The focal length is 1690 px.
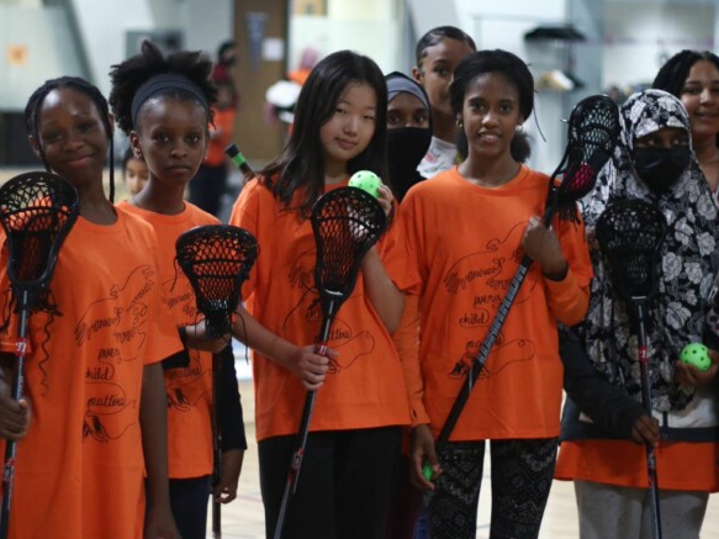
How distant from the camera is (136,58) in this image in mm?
3651

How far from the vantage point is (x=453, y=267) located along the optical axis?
3784 mm

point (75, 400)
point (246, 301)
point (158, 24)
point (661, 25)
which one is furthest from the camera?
point (158, 24)

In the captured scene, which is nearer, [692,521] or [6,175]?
[692,521]

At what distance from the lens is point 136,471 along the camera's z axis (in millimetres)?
3232

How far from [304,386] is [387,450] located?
0.24 m

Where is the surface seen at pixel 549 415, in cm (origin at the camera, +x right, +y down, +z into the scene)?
(43, 33, 379)

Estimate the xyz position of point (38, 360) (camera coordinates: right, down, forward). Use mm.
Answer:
(-594, 169, 3118)

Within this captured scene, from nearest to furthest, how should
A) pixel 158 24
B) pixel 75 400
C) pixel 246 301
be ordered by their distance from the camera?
pixel 75 400
pixel 246 301
pixel 158 24

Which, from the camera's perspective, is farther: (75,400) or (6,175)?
(6,175)

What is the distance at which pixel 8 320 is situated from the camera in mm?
3104

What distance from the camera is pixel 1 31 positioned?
17.8 m

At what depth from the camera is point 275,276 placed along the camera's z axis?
364 centimetres

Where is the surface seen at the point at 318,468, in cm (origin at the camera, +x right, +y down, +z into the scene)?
(-9, 42, 355)

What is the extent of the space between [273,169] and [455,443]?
74 centimetres

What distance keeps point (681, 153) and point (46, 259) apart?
4.98 feet

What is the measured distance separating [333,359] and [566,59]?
12109 millimetres

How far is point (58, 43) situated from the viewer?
60.6 ft

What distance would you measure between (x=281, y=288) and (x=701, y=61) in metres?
1.34

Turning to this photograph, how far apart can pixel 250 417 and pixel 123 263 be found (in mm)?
4952

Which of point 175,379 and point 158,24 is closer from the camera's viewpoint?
point 175,379

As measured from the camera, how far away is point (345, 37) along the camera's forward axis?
20.7 m

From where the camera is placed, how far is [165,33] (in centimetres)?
1938
